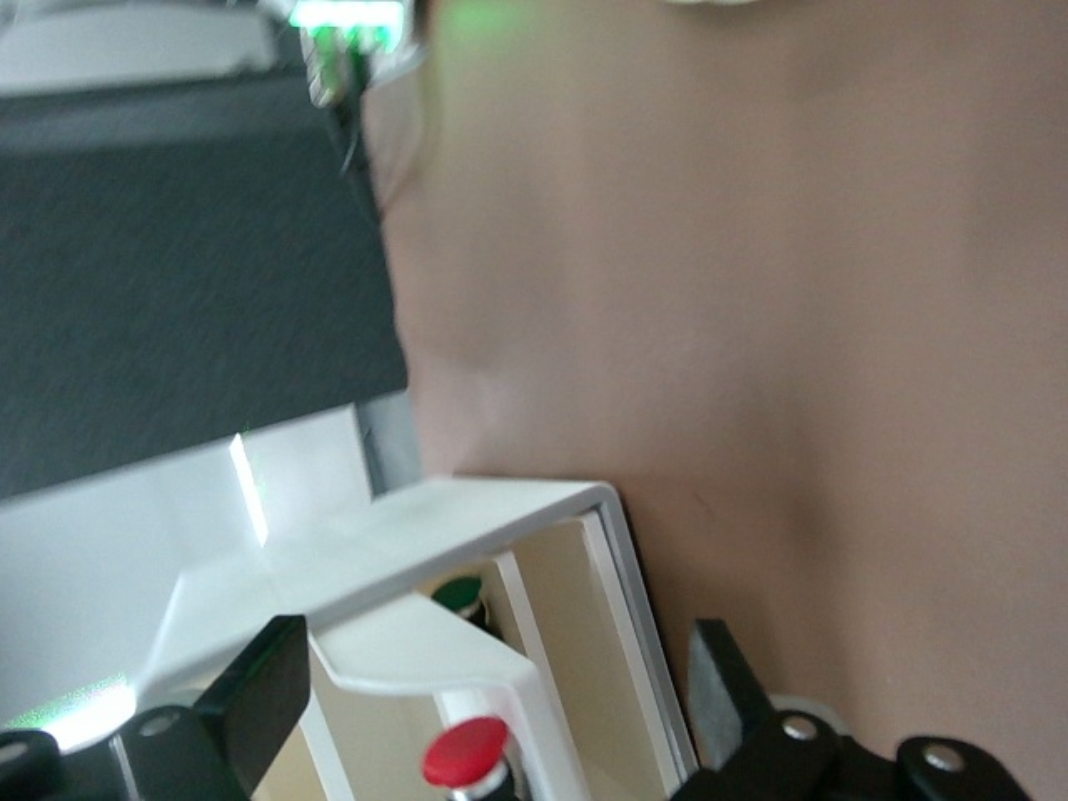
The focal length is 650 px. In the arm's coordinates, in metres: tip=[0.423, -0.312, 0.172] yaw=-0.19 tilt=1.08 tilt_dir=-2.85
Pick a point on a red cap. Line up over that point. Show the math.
Red cap: pixel (464, 751)
Going straight down, the gripper lands at: (909, 445)
Error right in the picture ≈ -0.057 m
Error up in the picture ≈ -0.125 m
Picture right, in the arm's axes = (cos(yaw), sin(yaw)) = (cos(-0.19), sin(-0.19)) = (0.982, -0.189)
Picture up, in the arm's axes = (-sin(yaw), cos(yaw)) = (0.189, 0.982)
Move = error right × picture right + error up × picture up = -0.057 × (0.982, -0.189) + (-0.125) × (0.189, 0.982) = (-0.080, -0.112) m
Goal = tip + move = (0.423, -0.312) + (-0.080, -0.112) = (0.343, -0.424) m
Length of the move = √((-0.080)² + (-0.112)²) = 0.138 m
Lined up before moving (within 0.02 m)? 0.138 ≥ 0.02, so no
